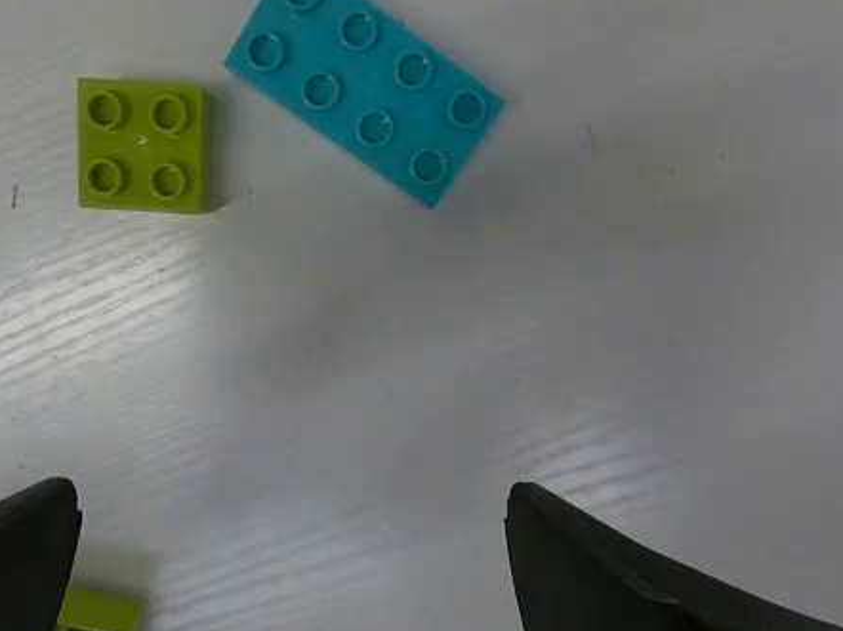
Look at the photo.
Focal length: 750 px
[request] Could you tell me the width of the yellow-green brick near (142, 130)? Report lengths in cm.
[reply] 3.3 centimeters
